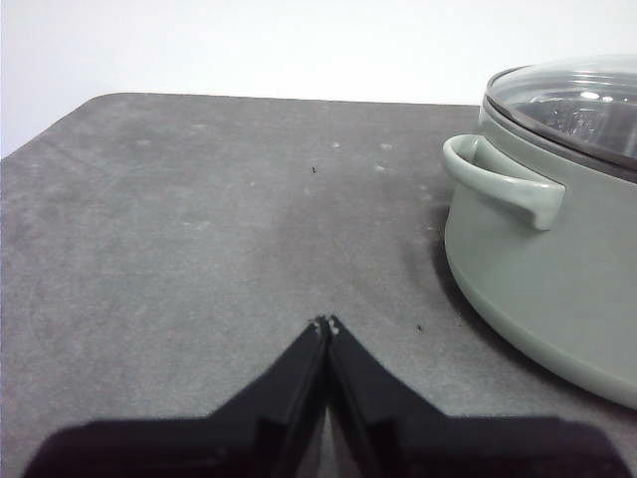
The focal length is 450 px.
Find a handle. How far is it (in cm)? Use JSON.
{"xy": [533, 193], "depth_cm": 21.6}
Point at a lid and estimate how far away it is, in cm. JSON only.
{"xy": [573, 117], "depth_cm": 34.5}
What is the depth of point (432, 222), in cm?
42.9
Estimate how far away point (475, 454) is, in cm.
5.2
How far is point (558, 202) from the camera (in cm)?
21.7
